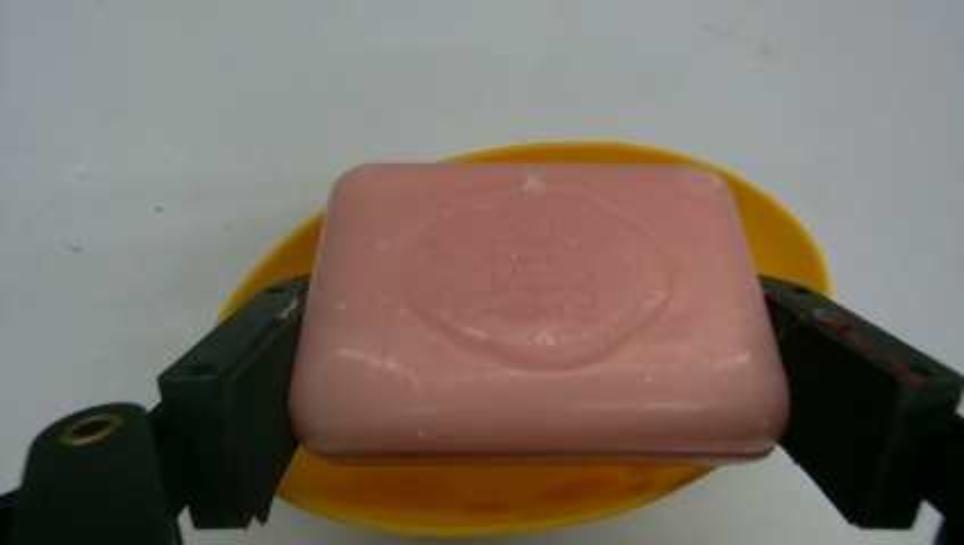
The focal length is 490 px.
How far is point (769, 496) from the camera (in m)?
0.140
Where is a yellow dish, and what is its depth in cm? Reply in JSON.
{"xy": [453, 514], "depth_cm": 9.0}
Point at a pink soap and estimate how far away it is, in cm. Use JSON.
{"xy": [537, 325], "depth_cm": 7.3}
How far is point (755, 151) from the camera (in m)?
0.184
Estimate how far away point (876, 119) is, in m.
0.194
